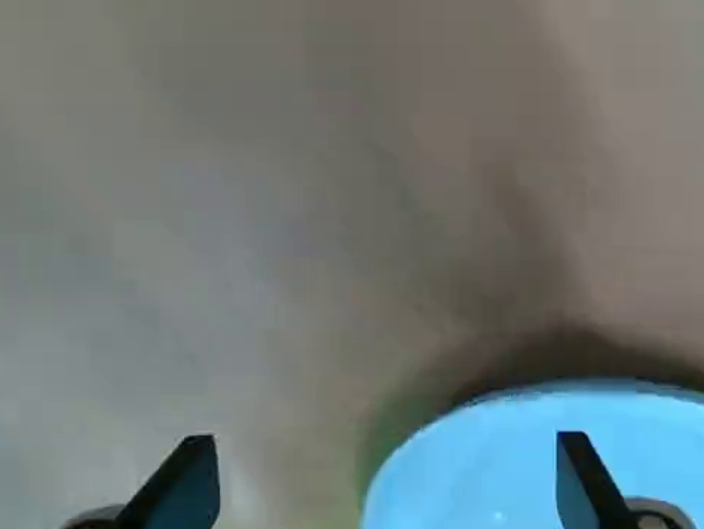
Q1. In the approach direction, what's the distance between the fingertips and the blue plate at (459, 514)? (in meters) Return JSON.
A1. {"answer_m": 0.065}

